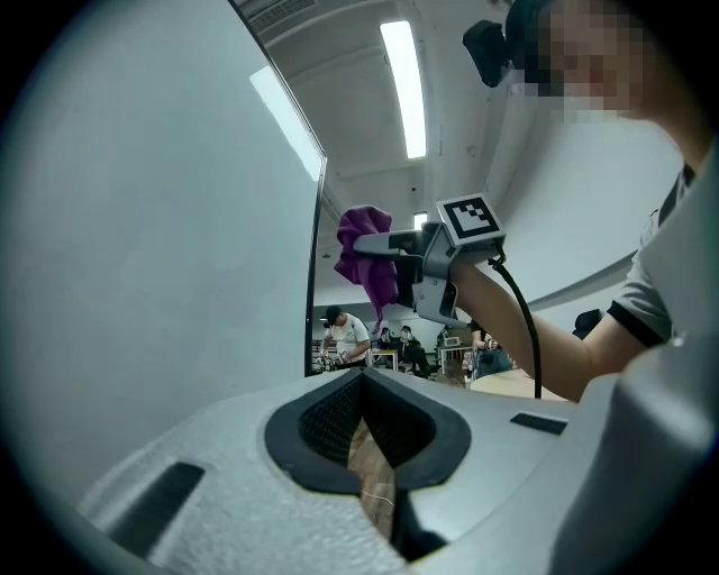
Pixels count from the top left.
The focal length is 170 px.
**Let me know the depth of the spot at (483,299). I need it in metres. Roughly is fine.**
about 0.18 m

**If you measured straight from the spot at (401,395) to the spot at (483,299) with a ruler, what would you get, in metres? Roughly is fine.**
about 0.18 m

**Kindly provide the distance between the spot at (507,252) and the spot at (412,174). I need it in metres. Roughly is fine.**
about 1.99 m

